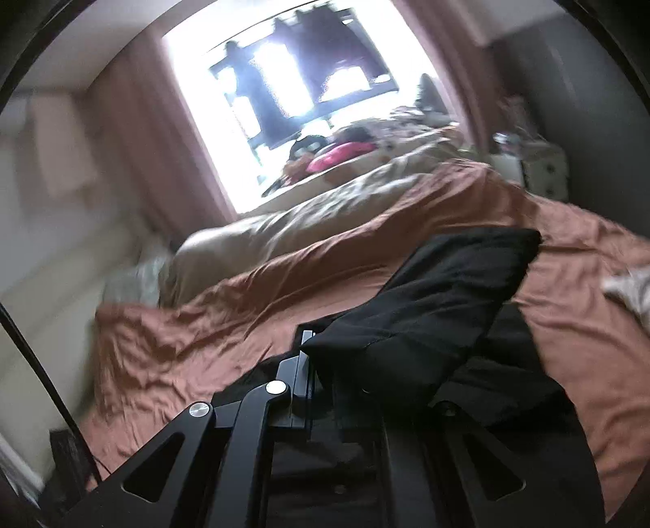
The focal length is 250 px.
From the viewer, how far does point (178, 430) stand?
0.052 m

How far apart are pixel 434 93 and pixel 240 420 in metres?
2.021

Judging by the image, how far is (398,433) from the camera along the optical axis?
0.178 ft

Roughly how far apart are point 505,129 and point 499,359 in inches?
60.26

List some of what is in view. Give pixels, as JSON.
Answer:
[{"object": "black sleeve", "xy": [443, 301]}]

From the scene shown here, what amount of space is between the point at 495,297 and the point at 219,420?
100mm

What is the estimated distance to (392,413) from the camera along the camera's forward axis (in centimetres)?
6.4

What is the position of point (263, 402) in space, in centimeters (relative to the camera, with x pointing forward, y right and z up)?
(6.8, -1.6, -3.8)

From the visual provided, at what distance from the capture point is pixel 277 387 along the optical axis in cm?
7.5

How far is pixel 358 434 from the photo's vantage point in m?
0.063

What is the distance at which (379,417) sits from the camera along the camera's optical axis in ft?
0.210

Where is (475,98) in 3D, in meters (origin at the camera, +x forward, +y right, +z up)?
(0.985, 0.893, 0.998)

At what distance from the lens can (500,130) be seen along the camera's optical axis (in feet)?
3.358

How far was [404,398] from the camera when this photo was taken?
64 millimetres

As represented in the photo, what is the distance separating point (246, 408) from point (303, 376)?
2.5cm
